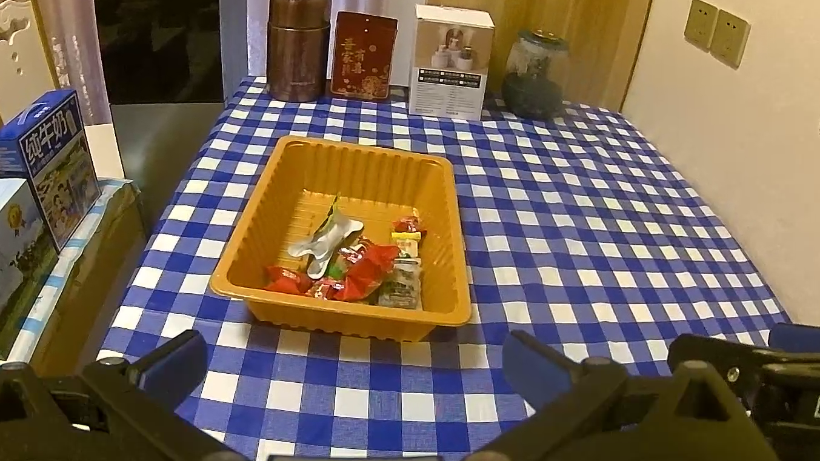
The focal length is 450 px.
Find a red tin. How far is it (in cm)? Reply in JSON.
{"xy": [363, 54], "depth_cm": 77.1}
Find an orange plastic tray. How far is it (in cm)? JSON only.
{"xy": [368, 162], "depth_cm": 56.1}
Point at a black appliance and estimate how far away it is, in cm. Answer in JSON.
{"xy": [168, 23], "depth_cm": 87.5}
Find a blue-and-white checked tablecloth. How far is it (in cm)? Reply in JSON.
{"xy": [580, 217], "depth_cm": 58.7}
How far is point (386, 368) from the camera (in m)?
0.383
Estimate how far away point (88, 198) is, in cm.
93.4
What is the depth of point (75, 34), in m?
1.579
